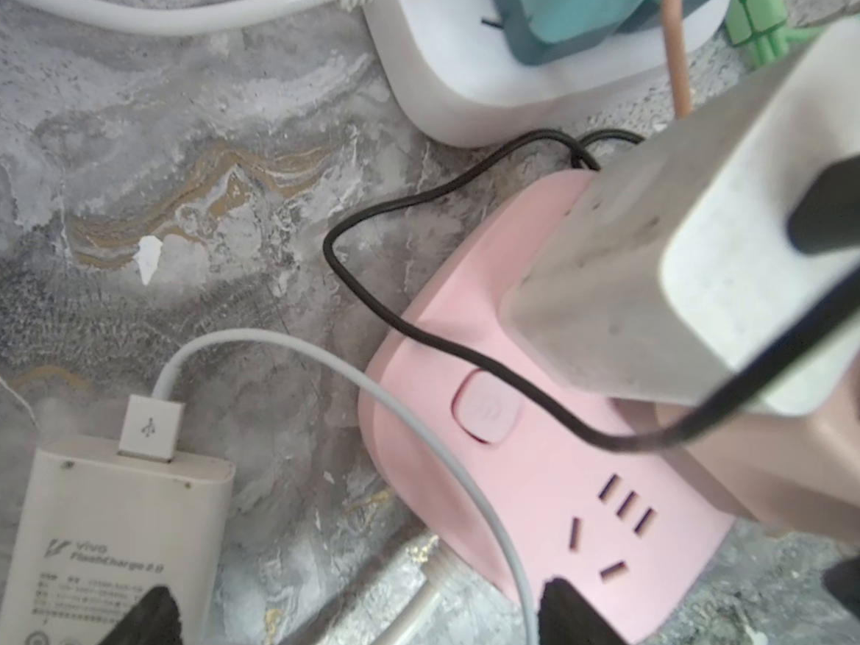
> Moving the white charger plug at 123,518 the greatest distance sideways to touch a side border, which border, left or right, would it touch?
Right
> If the pink power strip at 609,524 started tipping sideways toward the white charger plug at 123,518, which side of the pink power strip at 609,524, right or left as the camera sees it, would need a brace?
Left
> Cropping away the half of the image without the pink power strip at 609,524, which half would be kept, left or right?
Right
